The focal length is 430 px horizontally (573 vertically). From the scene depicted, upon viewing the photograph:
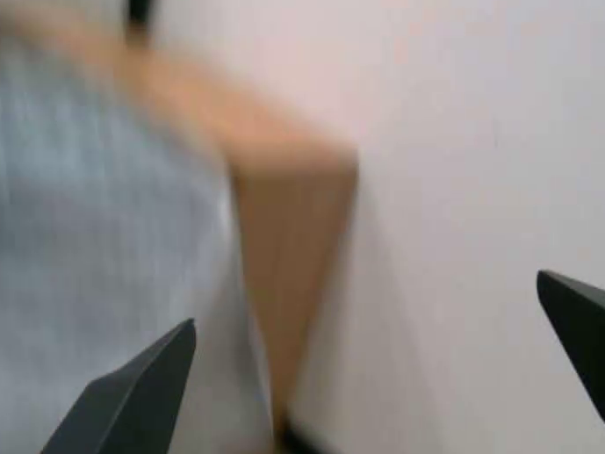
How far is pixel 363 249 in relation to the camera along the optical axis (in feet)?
2.273

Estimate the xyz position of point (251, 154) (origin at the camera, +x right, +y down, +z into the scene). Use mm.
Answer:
(-47, -51, 410)

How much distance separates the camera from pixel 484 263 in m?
0.604

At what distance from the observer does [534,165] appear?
1.851 ft

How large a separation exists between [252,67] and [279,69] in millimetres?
55

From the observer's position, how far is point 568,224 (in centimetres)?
54.9

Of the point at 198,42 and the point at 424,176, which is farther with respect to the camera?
the point at 198,42

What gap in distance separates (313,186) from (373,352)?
0.861 ft

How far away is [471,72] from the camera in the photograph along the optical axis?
59.4cm

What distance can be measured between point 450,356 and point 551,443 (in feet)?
0.547

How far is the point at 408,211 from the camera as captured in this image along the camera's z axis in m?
0.652

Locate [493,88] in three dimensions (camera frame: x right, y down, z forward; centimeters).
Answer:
(26.9, -14.6, 58.1)

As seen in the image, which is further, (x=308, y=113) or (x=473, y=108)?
(x=308, y=113)

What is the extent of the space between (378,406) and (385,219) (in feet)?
0.772

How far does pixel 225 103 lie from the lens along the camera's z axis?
22.15 inches

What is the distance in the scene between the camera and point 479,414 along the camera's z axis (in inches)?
24.56

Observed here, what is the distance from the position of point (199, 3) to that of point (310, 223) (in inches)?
16.45

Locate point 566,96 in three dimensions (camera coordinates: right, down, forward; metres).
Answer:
(0.350, -0.131, 0.539)

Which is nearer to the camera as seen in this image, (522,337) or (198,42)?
(522,337)

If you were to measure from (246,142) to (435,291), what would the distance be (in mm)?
360

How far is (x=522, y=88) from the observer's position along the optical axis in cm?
56.5
